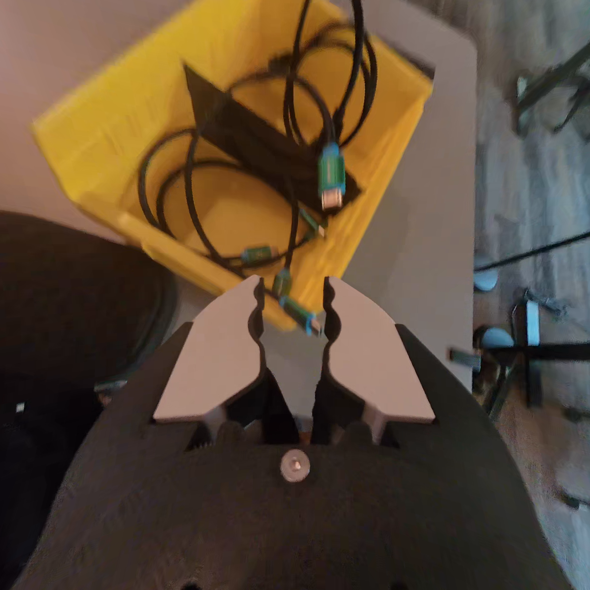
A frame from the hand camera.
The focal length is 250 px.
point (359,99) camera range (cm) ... 28.9
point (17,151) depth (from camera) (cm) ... 23.5
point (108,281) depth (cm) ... 21.5
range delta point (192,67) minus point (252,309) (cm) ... 11.2
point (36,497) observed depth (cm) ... 24.0
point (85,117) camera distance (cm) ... 16.7
